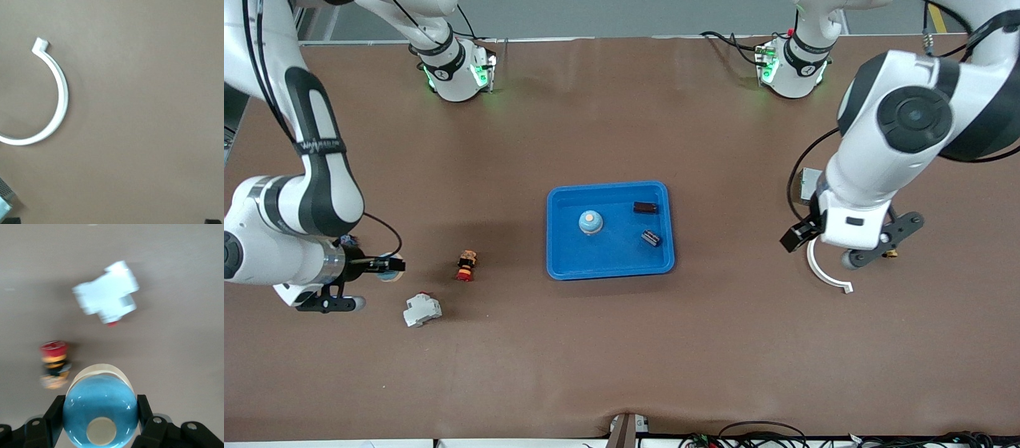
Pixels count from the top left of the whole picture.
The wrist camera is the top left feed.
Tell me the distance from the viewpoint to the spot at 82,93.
Its depth is about 51.7 cm.
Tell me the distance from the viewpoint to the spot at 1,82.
Its depth is about 53.9 cm.
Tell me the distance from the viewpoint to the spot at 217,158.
Its depth is about 48.4 cm.
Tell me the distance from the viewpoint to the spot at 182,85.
Its depth is about 48.9 cm.
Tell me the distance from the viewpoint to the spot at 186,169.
Its depth is about 49.3 cm.
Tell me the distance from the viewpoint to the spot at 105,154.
Its depth is about 51.3 cm.
